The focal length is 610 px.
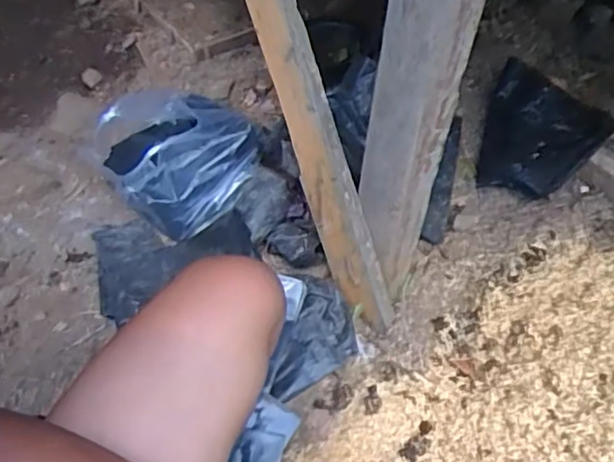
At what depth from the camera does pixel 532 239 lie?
950 mm

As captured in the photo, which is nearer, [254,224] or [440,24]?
[440,24]

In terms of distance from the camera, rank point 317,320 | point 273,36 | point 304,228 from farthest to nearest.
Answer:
point 304,228 → point 317,320 → point 273,36

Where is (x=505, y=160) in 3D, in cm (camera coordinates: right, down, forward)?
(33.4, -11.8, 103.2)

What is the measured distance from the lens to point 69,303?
955 millimetres

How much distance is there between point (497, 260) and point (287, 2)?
1.604ft

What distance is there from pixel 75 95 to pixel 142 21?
0.893 feet

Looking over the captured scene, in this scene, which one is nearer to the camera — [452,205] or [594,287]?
[594,287]

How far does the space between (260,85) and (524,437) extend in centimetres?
80.9

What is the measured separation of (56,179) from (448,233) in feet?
2.261

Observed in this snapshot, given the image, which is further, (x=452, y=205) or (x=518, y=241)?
(x=452, y=205)

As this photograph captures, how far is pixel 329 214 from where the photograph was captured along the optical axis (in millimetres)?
901

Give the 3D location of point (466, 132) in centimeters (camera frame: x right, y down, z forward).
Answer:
(29.0, -18.0, 111.9)

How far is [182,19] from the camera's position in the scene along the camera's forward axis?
136.1cm

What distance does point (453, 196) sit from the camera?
107.5 cm

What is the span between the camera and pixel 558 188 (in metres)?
1.065

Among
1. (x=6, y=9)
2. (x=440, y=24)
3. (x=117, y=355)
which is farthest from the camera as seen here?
(x=6, y=9)

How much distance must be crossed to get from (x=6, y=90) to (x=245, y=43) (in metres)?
0.498

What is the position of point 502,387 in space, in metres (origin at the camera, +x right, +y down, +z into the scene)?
(0.255, 0.204, 0.799)

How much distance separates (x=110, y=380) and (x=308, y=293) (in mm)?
424

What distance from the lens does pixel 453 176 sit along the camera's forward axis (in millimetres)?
1095

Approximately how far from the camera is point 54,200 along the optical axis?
1060 millimetres

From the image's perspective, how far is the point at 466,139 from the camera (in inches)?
43.85
